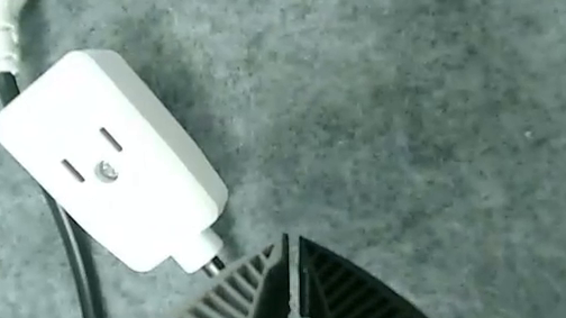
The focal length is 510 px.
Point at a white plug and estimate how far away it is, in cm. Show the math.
Location: (90, 132)
Endpoints: (40, 77), (205, 263)
Apparent span = √((205 − 40)² + (263 − 77)²) = 249 px
Physical span ≈ 5.6 cm
Depth = focal length × physical span ÷ apparent span = 510 × 5.6 ÷ 249 = 11.5 cm
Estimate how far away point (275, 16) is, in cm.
13.4
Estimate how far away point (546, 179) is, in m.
0.13
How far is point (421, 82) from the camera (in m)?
0.13
